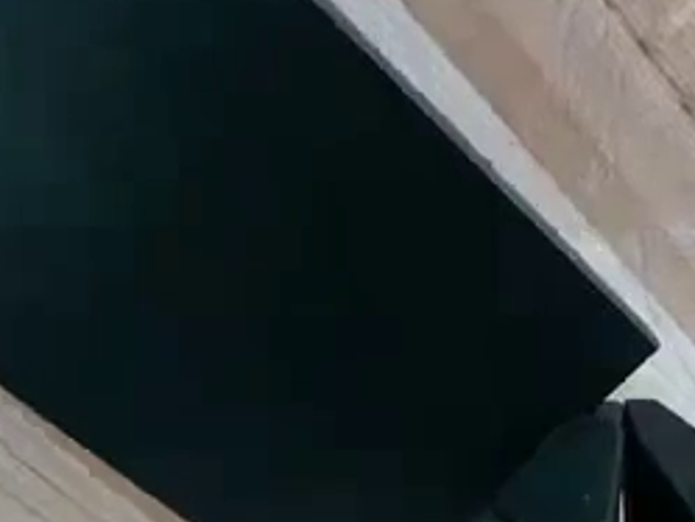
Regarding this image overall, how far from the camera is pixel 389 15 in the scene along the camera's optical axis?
132mm

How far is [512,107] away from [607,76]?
15mm

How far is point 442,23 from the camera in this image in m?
0.13

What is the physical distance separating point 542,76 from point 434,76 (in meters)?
0.02

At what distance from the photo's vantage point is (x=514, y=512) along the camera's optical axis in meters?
0.07

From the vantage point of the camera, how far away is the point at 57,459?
15.7 centimetres

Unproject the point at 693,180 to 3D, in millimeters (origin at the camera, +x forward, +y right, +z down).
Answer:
(134, 54, -13)

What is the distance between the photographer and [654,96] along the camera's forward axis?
131 millimetres

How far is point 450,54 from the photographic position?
13.2cm

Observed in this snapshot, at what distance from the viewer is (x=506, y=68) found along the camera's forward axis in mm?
132

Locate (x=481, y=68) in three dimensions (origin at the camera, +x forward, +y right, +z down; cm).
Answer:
(13.3, 2.0, -2.8)

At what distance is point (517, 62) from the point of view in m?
0.13

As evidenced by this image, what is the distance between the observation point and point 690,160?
5.26 inches

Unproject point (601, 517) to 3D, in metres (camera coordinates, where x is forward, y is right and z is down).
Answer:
(0.069, 0.020, 0.020)
